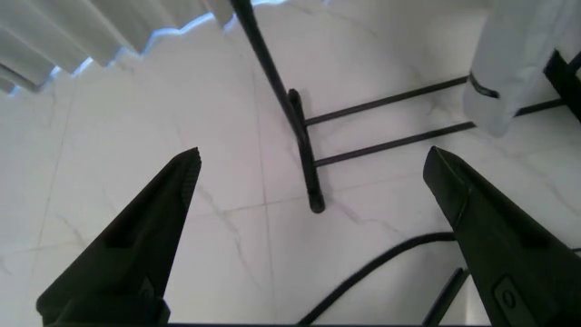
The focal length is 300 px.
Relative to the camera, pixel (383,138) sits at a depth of 85.4 centimeters.
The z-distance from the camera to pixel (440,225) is 73.0 centimeters.
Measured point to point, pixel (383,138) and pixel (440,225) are 27.8 centimeters apart.
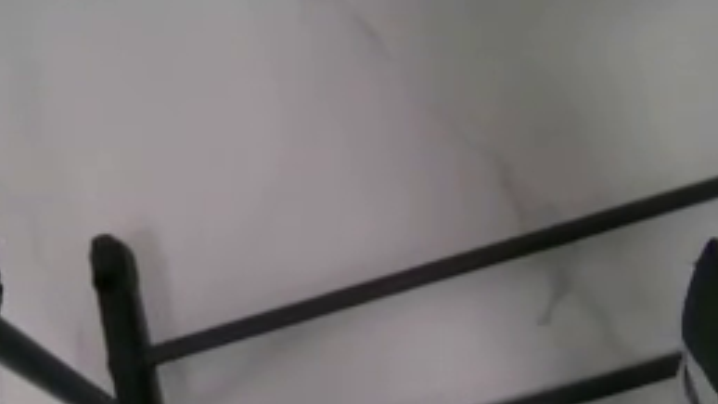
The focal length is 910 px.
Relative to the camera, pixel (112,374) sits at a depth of 79.8 centimeters.
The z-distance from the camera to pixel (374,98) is 94.4 centimeters.
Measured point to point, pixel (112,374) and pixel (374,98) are 38.1 centimeters apart.
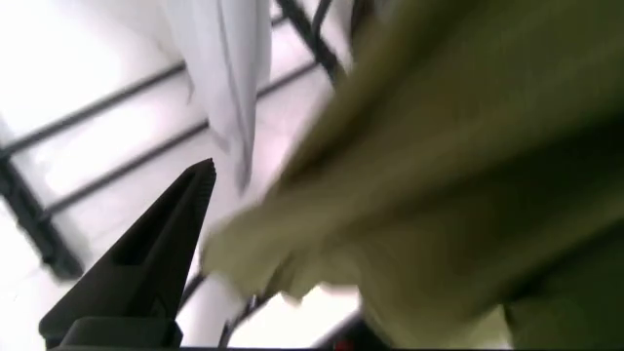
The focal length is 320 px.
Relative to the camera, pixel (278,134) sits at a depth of 75.3 centimeters.
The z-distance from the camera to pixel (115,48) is 70.1 centimeters.
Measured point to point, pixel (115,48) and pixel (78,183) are 31.1 centimeters apart.
